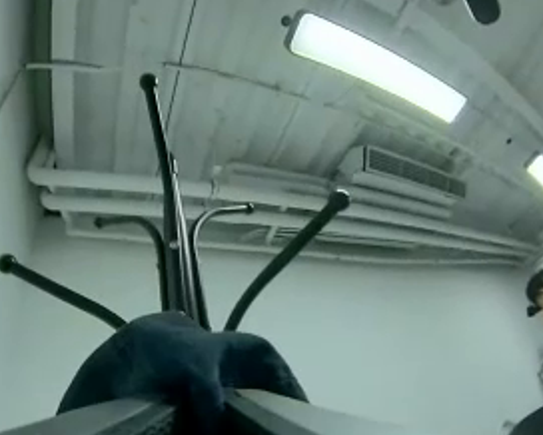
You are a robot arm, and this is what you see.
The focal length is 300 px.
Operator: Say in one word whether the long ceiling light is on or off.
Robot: On
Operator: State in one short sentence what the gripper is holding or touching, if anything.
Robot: The gripper appears to be touching a dark, soft fabric item.
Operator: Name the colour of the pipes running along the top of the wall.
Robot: White
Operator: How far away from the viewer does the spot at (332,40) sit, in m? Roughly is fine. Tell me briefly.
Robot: About 1.26 m from the camera.
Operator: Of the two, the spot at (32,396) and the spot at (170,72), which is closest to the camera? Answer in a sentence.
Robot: The spot at (32,396) is nearer.
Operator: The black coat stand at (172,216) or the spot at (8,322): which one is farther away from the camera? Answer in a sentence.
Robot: The spot at (8,322) is more distant.
